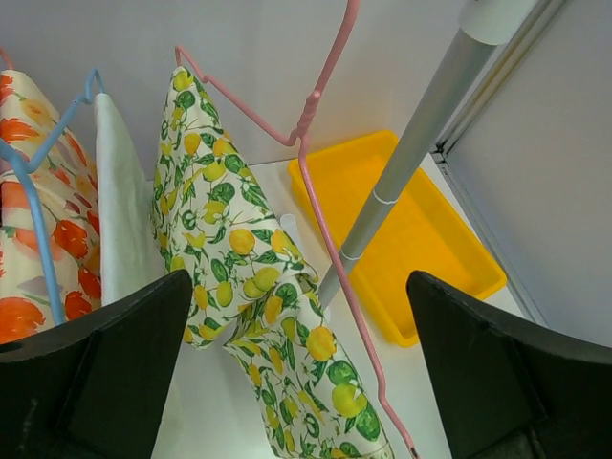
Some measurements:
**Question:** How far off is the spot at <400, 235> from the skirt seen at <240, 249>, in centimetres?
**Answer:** 49.3

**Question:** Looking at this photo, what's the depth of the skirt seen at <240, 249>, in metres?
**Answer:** 0.267

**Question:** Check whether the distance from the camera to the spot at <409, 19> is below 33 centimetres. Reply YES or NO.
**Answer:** NO

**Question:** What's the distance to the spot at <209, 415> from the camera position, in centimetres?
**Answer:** 50.4

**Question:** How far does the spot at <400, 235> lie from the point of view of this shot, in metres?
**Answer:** 0.707

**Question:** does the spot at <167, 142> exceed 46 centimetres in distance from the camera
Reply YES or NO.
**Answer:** NO

